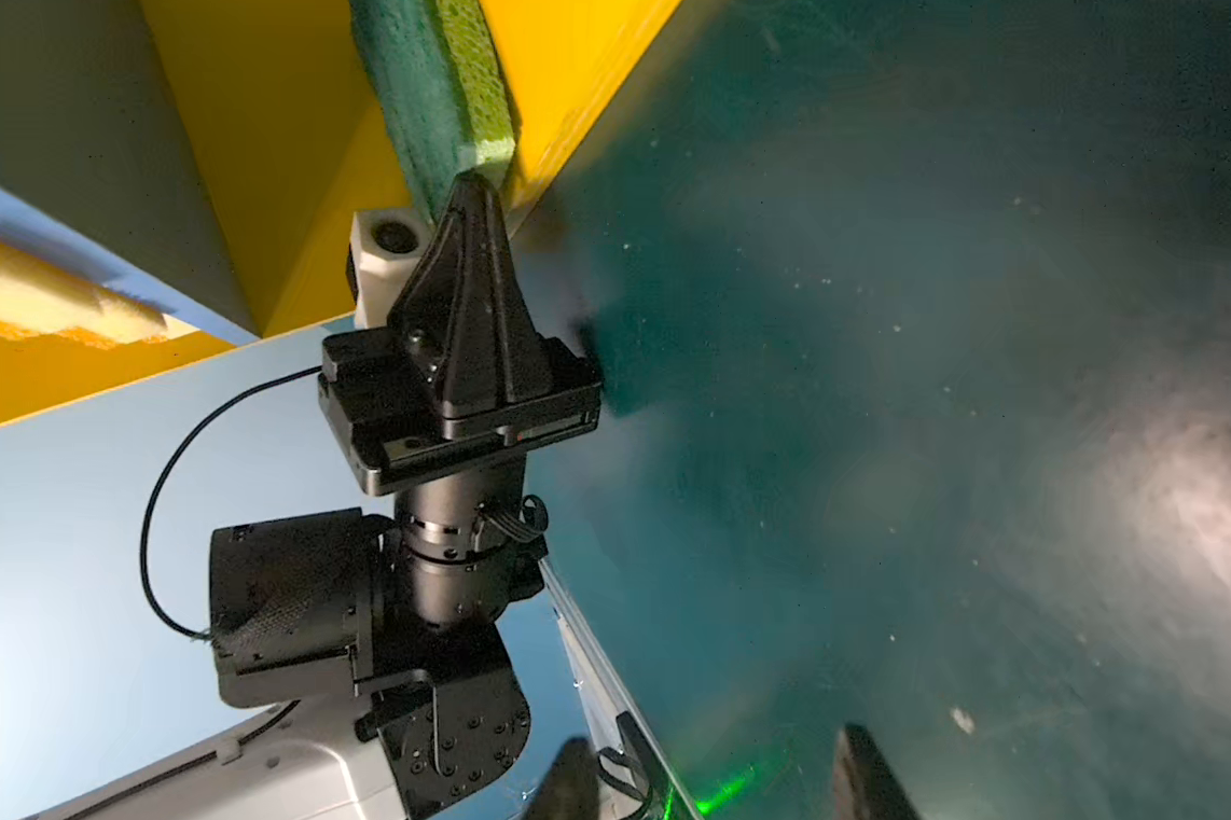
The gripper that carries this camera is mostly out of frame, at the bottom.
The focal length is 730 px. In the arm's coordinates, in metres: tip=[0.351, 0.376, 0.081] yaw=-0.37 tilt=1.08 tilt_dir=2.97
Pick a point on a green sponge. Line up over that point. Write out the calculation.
Green sponge: pixel (425, 42)
Going straight down, the gripper lands at: (1032, 558)
Gap right in the image ≈ -0.240 m
Gap up in the image ≈ 0.025 m
Image right, in the arm's axes = (cos(yaw), sin(yaw)) = (cos(-0.37), sin(-0.37)) = (0.932, -0.362)
Image up, in the arm's axes = (-sin(yaw), cos(yaw)) = (0.362, 0.932)
Move = gap right × image right + gap up × image up = -0.240 × (0.932, -0.362) + 0.025 × (0.362, 0.932) = (-0.215, 0.110) m
New position = tip + move = (0.351, 0.376) + (-0.215, 0.110) = (0.136, 0.486) m
Distance to move = √((-0.215)² + 0.110²) = 0.242 m
Lined up to begin with (within 0.02 m)? 0.242 ≥ 0.02, so no
